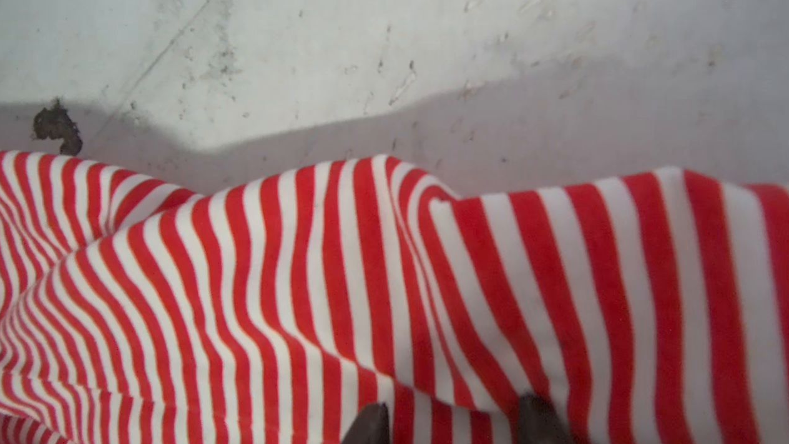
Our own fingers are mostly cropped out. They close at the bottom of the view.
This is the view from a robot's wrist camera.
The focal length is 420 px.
What's the camera depth reading for the striped cloth at pixel (130, 346)?
A) 185 millimetres
B) 124 millimetres
C) 274 millimetres
Answer: B
Looking at the image, is the striped cloth at pixel (130, 346) situated on the gripper's left or right?
A) left
B) right
Answer: A
